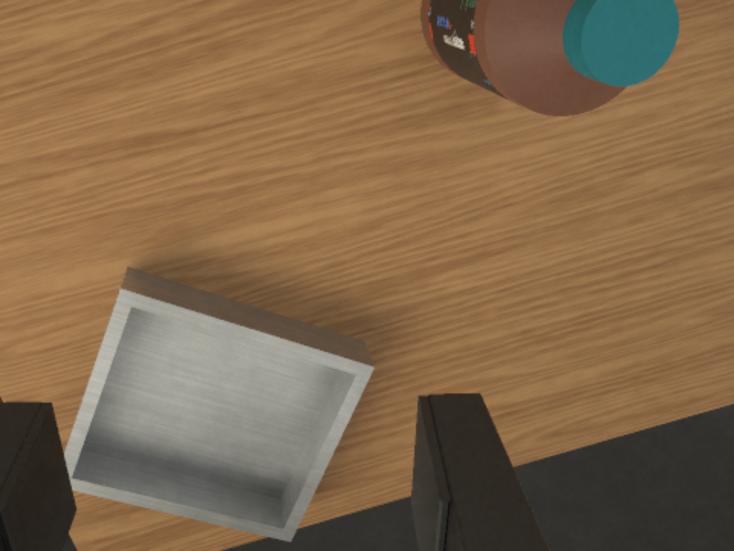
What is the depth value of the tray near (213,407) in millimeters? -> ~389 millimeters
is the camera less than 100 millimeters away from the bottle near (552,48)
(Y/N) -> N
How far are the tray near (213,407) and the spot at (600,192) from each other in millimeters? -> ~226 millimeters
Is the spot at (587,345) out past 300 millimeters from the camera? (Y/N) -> Y
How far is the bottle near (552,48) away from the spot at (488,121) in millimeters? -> ~119 millimeters
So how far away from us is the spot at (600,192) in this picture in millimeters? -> ~385 millimeters
